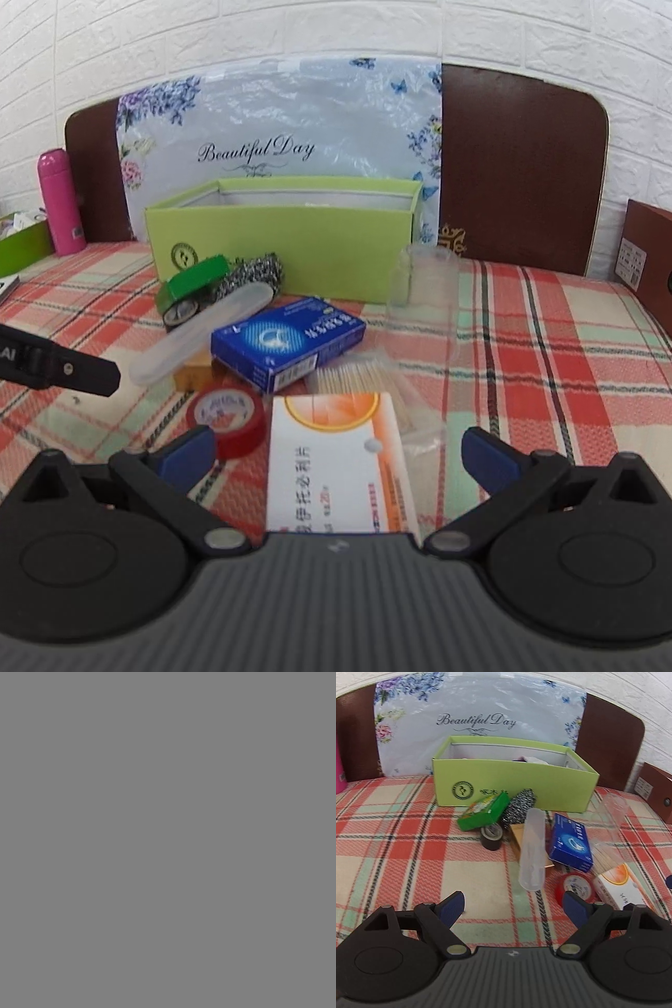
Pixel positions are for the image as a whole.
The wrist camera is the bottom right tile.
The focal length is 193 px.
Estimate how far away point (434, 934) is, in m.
0.07
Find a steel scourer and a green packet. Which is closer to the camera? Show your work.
Steel scourer: pixel (520, 808), depth ≈ 27.7 cm
Green packet: pixel (484, 811), depth ≈ 23.8 cm
Depths: 23.8 < 27.7
Closer to the camera: green packet
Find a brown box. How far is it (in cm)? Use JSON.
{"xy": [670, 799], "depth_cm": 37.3}
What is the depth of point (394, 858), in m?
0.22
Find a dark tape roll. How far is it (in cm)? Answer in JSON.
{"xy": [491, 836], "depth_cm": 25.1}
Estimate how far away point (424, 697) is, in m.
0.28
